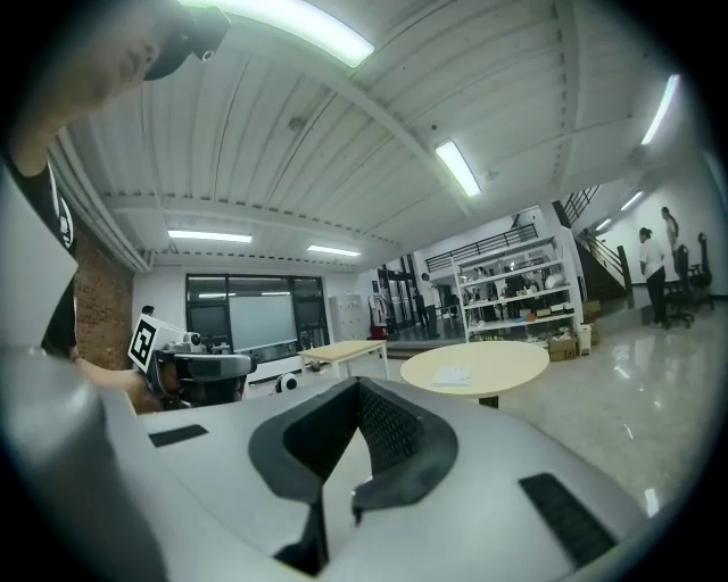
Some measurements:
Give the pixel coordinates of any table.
x=501, y=357
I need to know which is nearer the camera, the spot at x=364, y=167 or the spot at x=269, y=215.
That's the spot at x=364, y=167.
